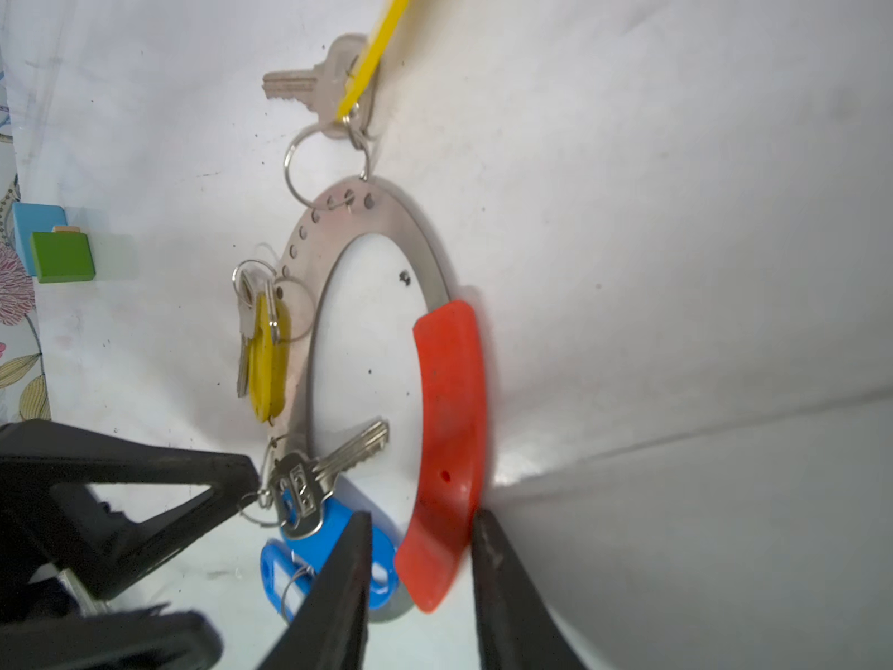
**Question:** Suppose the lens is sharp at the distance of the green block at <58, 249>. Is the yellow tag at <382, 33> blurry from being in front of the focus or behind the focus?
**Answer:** in front of the focus

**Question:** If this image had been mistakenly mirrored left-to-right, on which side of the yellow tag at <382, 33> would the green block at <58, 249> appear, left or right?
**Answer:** right

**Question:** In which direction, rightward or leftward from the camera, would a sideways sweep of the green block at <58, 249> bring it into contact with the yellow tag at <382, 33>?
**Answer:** rightward

